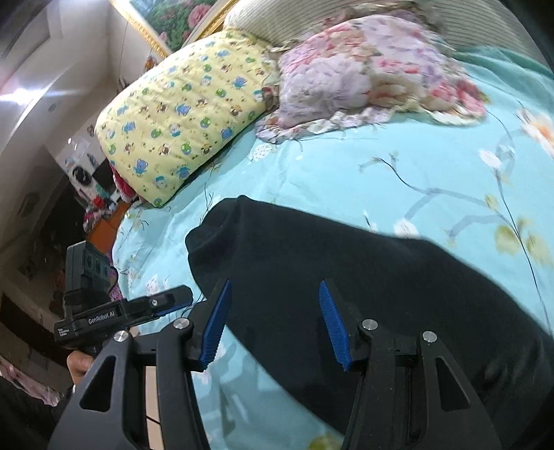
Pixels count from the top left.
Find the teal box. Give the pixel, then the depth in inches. This photo doesn't show any teal box.
How far back from the lens is the yellow patterned pillow at [180, 110], in inches? Maybe 16.1 inches.
